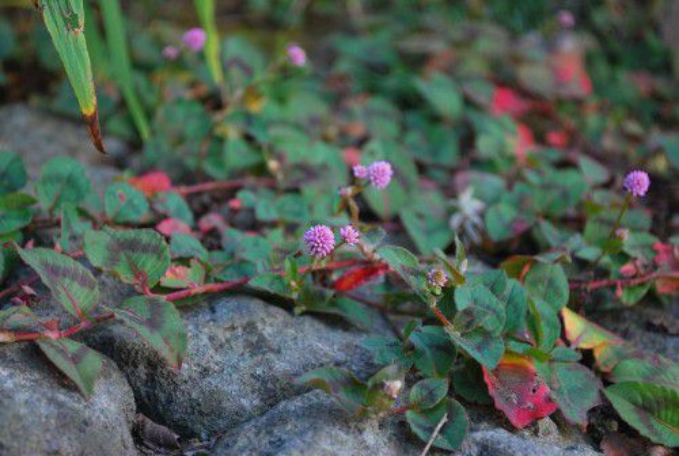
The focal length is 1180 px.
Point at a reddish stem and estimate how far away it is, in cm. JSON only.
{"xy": [224, 185], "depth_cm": 40.5}
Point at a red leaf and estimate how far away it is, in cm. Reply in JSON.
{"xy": [519, 390], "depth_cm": 30.8}
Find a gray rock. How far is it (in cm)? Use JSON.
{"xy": [228, 364], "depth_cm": 31.6}
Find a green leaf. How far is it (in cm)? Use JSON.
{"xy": [129, 254], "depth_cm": 31.7}
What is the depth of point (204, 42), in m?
0.43
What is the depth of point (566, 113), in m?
0.51
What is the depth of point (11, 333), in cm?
29.1
